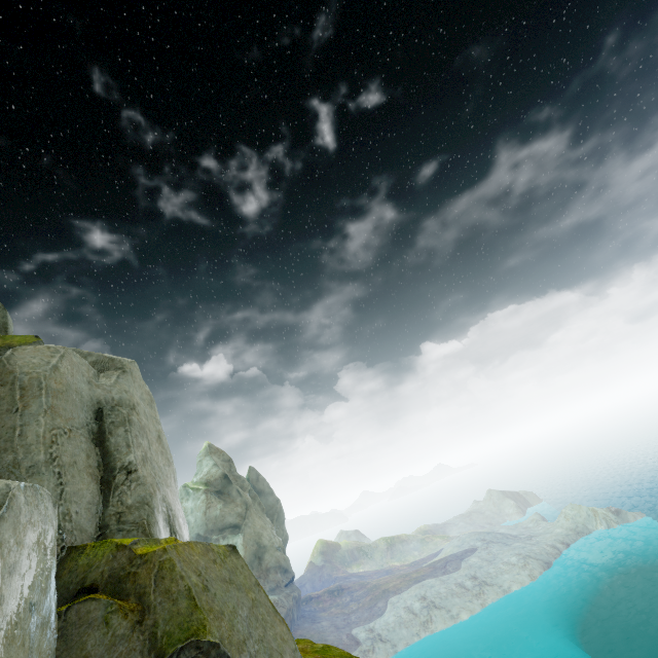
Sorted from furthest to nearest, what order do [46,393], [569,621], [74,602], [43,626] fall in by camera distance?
[569,621] → [46,393] → [74,602] → [43,626]

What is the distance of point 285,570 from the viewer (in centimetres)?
4828

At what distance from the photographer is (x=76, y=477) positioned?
31.0ft

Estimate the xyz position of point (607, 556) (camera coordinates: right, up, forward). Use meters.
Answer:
(39.52, -32.36, 46.75)

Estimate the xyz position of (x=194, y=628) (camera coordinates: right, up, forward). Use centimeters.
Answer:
(-263, -588, 646)

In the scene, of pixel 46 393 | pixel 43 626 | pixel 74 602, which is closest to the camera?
pixel 43 626

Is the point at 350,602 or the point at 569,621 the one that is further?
the point at 350,602

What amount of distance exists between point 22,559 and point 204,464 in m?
60.6

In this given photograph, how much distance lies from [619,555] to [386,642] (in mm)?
35717

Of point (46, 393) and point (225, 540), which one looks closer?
point (46, 393)

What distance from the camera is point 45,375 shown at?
9.54m

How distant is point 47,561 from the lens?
5.15m

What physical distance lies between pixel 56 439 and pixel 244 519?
1985 inches

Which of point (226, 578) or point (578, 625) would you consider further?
point (578, 625)

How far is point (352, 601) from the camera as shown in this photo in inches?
1911

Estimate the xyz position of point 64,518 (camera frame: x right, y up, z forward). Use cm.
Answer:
(-692, -495, 859)

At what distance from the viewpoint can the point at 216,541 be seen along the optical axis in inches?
1934

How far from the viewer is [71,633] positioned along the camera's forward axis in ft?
19.2

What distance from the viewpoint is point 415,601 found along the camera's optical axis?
4222 centimetres

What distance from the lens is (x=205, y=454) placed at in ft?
197

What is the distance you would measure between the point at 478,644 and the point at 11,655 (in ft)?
154

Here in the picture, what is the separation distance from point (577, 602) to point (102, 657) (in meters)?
55.4

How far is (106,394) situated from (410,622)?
4661 cm
